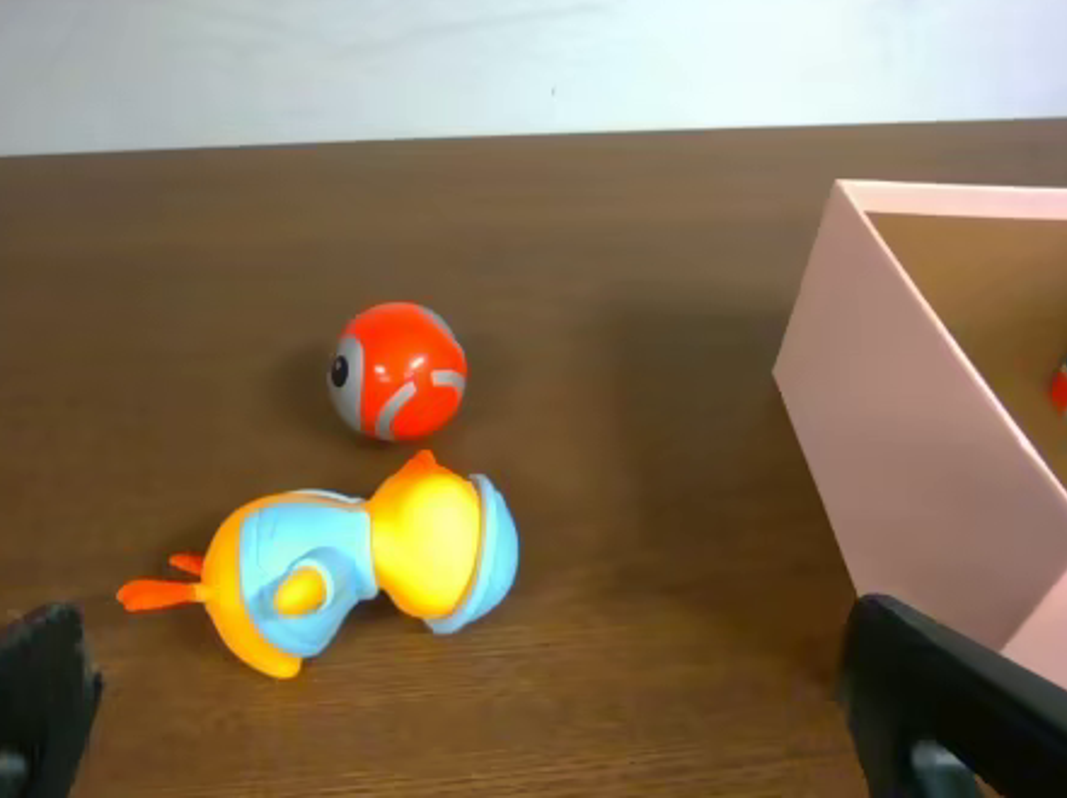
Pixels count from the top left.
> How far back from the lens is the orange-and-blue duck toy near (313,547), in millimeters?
237 millimeters
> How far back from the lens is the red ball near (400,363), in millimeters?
310 millimeters
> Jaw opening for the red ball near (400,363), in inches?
2.1 inches
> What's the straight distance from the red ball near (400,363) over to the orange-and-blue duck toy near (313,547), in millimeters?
94 millimeters
